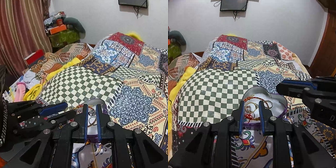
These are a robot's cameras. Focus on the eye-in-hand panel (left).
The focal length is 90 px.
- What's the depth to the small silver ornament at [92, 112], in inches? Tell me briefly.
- Depth: 7.5 in.
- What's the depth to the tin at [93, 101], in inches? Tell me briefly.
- Depth: 8.2 in.
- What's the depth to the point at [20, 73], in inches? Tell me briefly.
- Depth: 54.7 in.
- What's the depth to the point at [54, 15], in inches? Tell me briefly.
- Depth: 52.7 in.
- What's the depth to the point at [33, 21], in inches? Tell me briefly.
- Depth: 45.7 in.
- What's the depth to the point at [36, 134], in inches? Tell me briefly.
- Depth: 3.4 in.
